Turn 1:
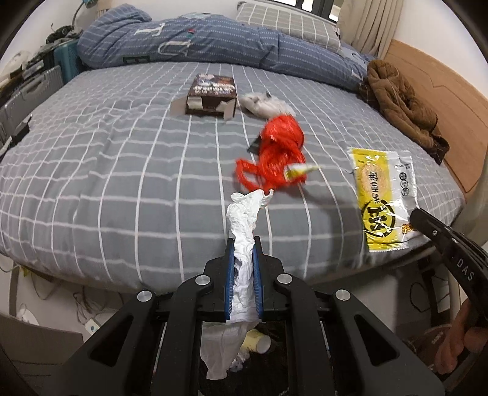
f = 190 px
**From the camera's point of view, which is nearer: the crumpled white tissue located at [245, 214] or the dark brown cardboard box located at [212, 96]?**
the crumpled white tissue

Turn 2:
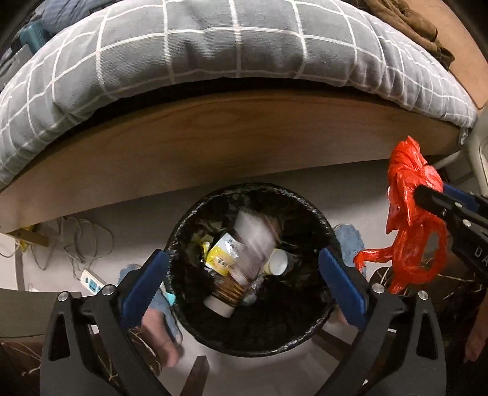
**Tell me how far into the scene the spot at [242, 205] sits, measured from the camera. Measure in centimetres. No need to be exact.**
33 cm

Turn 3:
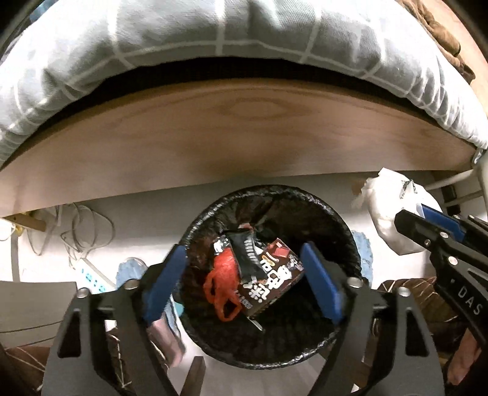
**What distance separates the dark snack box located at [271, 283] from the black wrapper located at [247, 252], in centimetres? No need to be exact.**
8 cm

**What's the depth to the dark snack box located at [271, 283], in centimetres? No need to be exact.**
33 cm

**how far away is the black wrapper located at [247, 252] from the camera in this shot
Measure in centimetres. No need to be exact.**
32 cm

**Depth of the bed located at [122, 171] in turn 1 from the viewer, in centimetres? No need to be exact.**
20 cm

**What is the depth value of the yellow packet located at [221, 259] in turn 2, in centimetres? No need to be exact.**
36 cm

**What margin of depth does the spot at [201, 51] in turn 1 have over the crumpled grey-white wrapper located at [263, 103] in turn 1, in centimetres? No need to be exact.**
29 cm

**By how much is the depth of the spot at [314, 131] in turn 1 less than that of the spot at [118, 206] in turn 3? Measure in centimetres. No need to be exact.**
14 cm

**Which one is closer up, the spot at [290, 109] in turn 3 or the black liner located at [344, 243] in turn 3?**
the spot at [290, 109] in turn 3

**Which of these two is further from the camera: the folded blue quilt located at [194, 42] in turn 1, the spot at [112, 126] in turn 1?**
the folded blue quilt located at [194, 42] in turn 1

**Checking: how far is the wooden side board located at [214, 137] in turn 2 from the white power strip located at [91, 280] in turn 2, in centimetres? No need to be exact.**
61 cm

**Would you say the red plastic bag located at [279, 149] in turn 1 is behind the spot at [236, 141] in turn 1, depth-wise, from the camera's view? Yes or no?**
no

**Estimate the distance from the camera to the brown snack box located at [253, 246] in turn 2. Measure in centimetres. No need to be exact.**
36 cm

